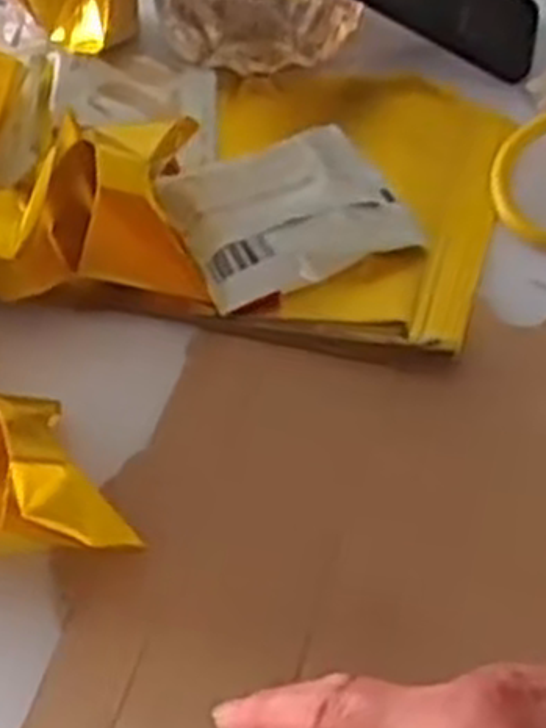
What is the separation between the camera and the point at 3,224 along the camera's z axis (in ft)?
1.78

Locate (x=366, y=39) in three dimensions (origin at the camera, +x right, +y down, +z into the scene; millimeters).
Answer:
(53, -184, 692)

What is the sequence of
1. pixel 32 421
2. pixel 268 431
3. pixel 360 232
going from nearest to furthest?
pixel 32 421 → pixel 268 431 → pixel 360 232

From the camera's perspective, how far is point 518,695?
29.9 cm

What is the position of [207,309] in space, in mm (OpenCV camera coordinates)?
(-31, -26, 557)

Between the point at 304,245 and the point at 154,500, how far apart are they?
14.5cm

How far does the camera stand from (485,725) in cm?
29.1

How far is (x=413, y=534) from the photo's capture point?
0.53 metres

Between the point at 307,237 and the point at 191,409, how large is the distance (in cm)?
10.7

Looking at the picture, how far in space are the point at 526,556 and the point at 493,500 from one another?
29 millimetres

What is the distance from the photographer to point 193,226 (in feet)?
1.90

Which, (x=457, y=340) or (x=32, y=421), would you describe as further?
(x=457, y=340)

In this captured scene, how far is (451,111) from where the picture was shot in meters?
0.68

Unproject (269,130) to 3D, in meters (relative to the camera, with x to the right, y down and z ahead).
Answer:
(-0.002, -0.131, 0.674)

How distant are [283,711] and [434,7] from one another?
50.0 centimetres

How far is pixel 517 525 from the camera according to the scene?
530mm

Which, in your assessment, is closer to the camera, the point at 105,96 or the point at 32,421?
the point at 32,421

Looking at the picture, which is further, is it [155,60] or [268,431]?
[155,60]

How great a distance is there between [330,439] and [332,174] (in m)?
0.15

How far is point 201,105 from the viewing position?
0.66 meters

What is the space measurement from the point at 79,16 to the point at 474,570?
0.38m

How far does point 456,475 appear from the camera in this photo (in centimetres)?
53.1

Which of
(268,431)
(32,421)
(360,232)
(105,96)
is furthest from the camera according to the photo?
(105,96)
